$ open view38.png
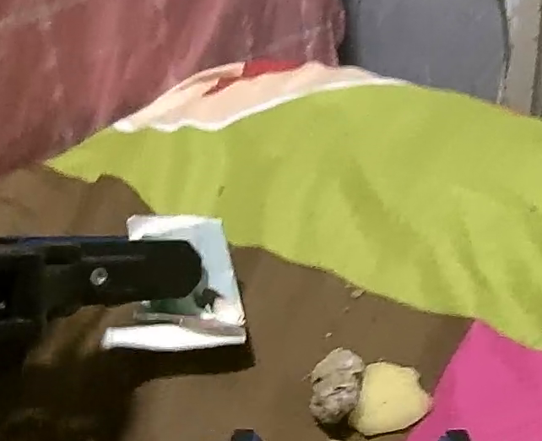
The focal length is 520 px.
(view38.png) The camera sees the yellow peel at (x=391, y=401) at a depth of 13.1 cm.
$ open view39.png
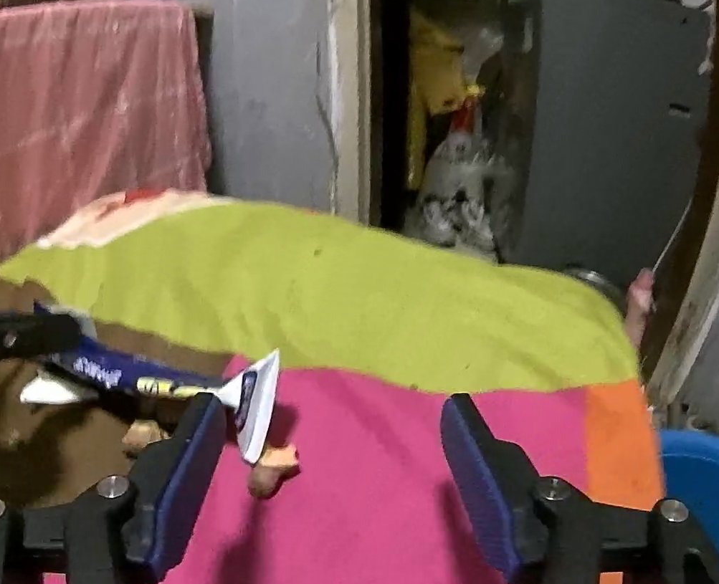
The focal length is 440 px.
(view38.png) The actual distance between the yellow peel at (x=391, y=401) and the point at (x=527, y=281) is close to 6.8 cm.
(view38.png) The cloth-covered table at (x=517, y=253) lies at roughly 17.3 cm from the camera.
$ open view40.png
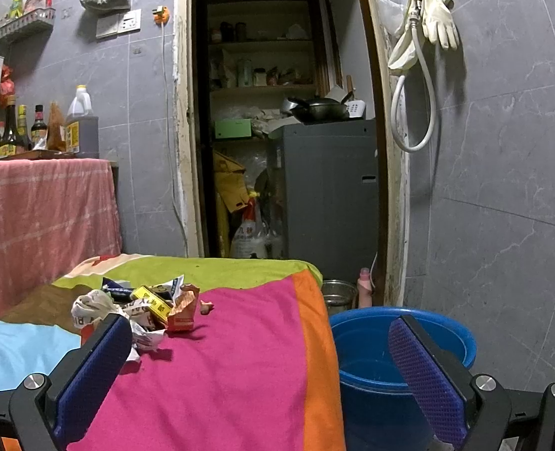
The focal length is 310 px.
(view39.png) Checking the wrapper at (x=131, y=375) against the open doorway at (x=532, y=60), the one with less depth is the wrapper.
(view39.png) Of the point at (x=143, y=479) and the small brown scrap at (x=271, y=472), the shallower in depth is the point at (x=143, y=479).
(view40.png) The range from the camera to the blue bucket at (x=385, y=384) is 31.1 cm.
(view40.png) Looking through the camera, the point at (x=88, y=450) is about 14.1 cm away.
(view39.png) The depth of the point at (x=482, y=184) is 150.6 cm.
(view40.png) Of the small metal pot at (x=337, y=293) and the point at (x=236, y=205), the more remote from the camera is the point at (x=236, y=205).
